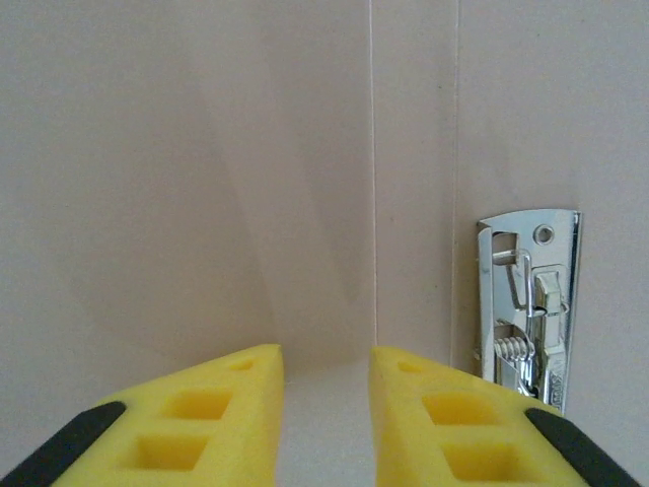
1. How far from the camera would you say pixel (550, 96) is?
Approximately 9.9 centimetres.
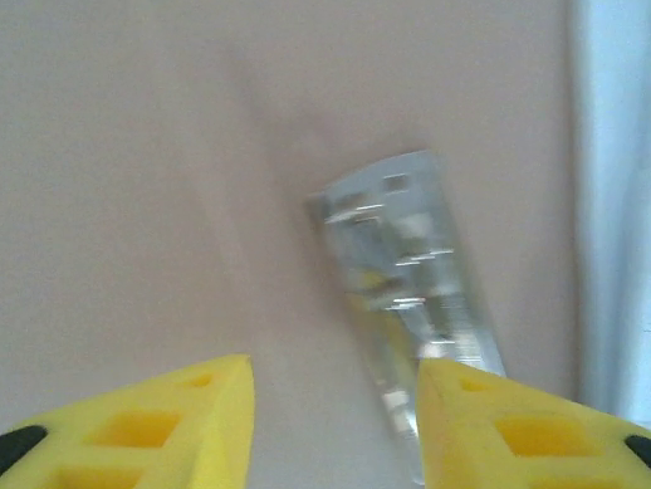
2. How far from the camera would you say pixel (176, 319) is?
Approximately 12.0 centimetres.
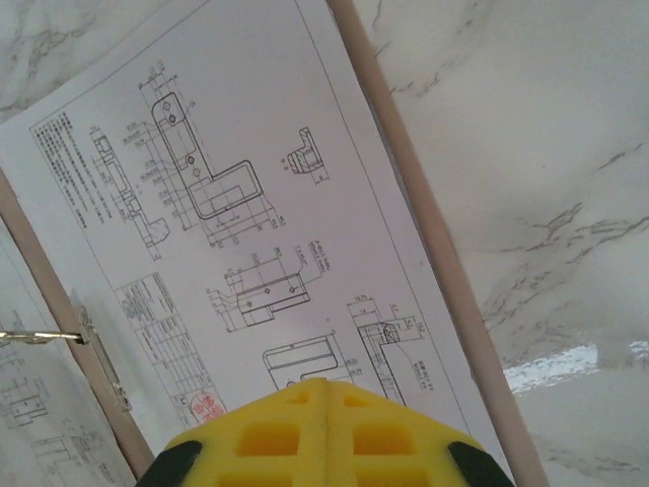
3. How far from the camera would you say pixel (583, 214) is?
Approximately 14.7 centimetres.
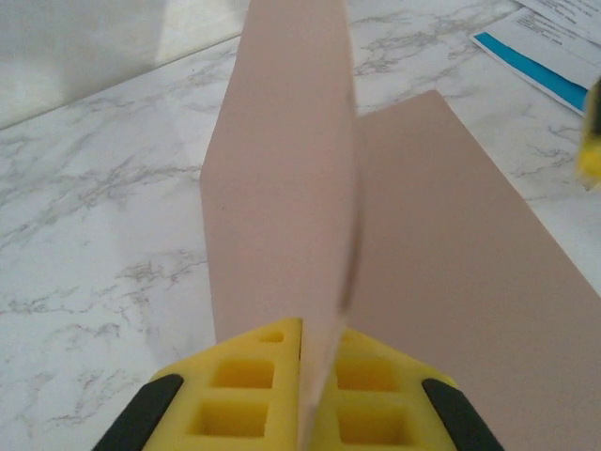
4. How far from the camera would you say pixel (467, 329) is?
Approximately 24.2 centimetres.
